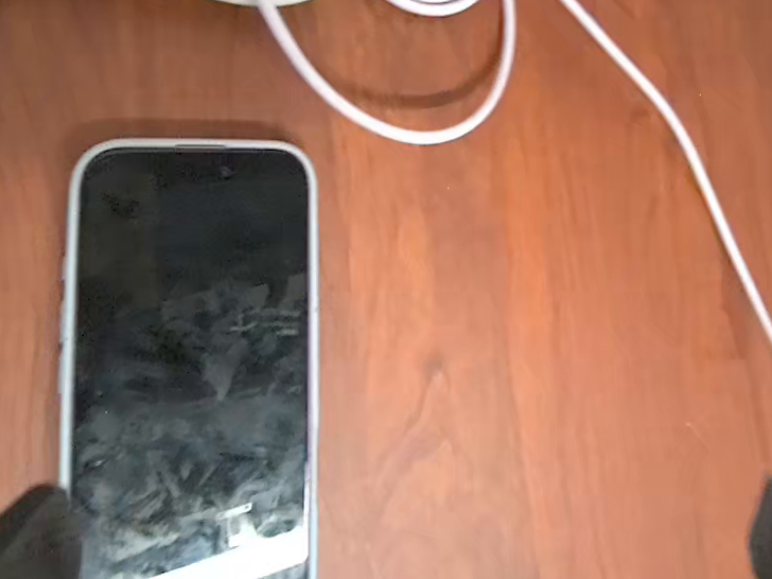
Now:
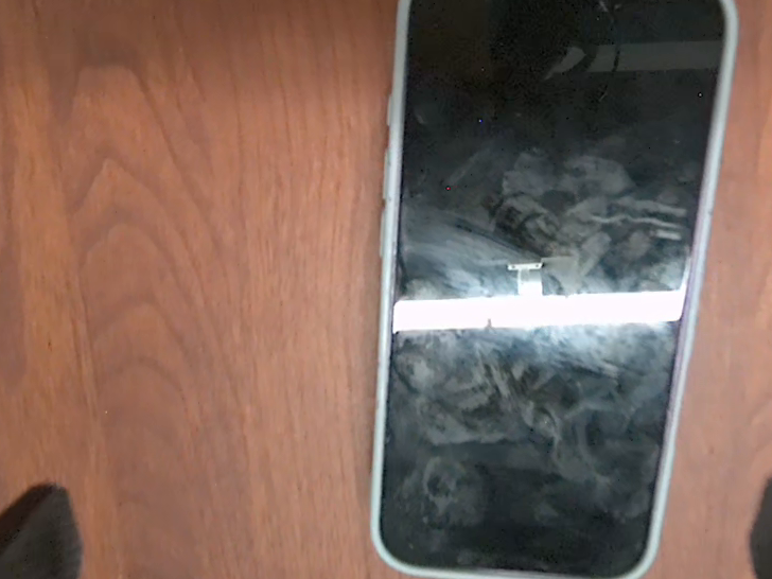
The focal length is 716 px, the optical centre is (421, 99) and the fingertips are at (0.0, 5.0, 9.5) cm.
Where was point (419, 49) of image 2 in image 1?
[89, 217]
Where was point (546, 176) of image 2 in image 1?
[194, 301]
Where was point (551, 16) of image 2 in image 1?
[190, 184]
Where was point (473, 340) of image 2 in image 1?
[145, 451]
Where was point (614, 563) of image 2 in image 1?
out of view
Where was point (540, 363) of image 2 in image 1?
[203, 459]
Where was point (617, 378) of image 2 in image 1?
[266, 458]
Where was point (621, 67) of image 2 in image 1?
[242, 215]
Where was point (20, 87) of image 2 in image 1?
out of view
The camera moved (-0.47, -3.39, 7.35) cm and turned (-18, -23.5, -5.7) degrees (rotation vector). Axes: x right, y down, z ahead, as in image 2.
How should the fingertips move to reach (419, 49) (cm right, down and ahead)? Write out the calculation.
Match in image 1: (89, 217)
Lens distortion: small, but non-square pixels can throw off triangulation
Estimated depth ≈ 15.8 cm
Right of the camera = (x − centre x) × depth / focal length = (419 − 421) × 15.8 / 716 = 0.0 cm
Down from the camera = (y − centre y) × depth / focal length = (49 − 99) × 15.8 / 716 = -1.1 cm
Offset = (right, down, depth) − fingertips = (0.0, -1.1, 15.8) − (0.0, 5.0, 9.5) = (0.0, -6.1, 6.3) cm
Would closing now pinch that exact spot? no
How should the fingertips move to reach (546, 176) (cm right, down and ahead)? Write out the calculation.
Match in image 1: (194, 301)
Lens distortion: small, but non-square pixels can throw off triangulation
Estimated depth ≈ 16.4 cm
Right of the camera = (x − centre x) × depth / focal length = (546 − 421) × 16.4 / 716 = 2.9 cm
Down from the camera = (y − centre y) × depth / focal length = (176 − 99) × 16.4 / 716 = 1.8 cm
Offset = (right, down, depth) − fingertips = (2.9, 1.8, 16.4) − (0.0, 5.0, 9.5) = (2.9, -3.2, 6.9) cm
Would closing now pinch that exact spot? no
